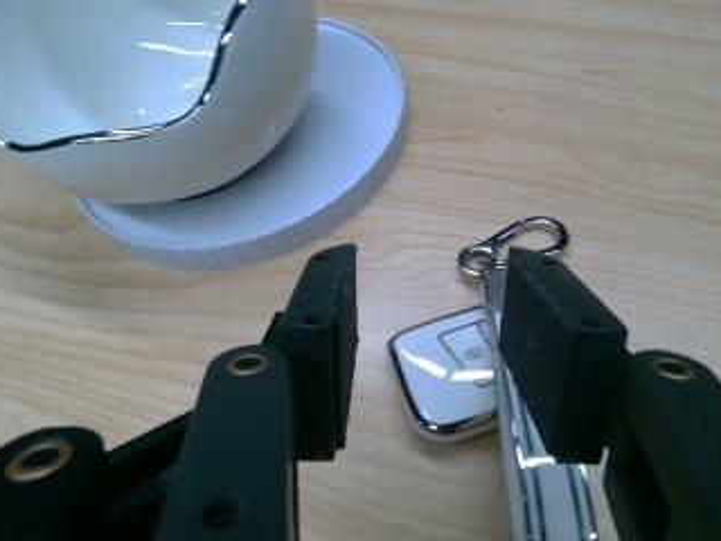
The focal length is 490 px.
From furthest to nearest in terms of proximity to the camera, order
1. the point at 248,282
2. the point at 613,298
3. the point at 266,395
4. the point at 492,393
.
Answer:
the point at 248,282, the point at 613,298, the point at 492,393, the point at 266,395

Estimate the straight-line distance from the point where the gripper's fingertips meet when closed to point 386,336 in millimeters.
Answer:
75

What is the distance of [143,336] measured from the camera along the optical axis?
20.2cm

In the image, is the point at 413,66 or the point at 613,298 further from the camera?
the point at 413,66

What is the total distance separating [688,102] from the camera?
222 millimetres

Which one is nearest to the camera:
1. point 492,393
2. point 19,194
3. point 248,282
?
point 492,393

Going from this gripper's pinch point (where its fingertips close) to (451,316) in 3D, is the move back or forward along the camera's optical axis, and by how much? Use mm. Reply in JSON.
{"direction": "forward", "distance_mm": 56}

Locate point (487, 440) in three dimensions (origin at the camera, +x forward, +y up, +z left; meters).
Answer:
(0.157, -0.056, -0.042)

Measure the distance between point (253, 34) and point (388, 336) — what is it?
11.2cm

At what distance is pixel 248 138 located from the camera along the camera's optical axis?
0.595 feet

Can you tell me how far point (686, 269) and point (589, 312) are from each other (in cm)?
13.3

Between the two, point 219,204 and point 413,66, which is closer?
point 219,204

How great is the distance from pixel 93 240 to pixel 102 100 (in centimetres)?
6.6

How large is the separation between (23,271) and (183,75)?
0.116 m

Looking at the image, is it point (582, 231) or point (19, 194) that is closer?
point (582, 231)

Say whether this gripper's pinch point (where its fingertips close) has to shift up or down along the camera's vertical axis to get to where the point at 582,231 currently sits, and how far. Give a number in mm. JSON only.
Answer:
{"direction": "up", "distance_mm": 23}

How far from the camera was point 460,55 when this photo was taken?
0.266 m

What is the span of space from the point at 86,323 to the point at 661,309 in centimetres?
22.6

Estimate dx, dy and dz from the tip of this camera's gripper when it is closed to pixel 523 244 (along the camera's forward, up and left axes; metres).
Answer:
(0.083, 0.017, -0.050)

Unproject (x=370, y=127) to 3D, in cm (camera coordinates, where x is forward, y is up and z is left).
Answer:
(22.6, 6.6, -0.5)

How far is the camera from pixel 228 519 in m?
0.050

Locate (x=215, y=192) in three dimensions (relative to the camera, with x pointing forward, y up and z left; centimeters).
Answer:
(22.0, 3.4, 6.3)

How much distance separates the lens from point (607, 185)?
204mm

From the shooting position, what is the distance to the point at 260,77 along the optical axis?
16.8cm

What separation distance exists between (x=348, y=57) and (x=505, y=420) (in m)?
0.203

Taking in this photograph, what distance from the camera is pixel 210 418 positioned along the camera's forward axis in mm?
62

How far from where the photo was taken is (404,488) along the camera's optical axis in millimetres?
155
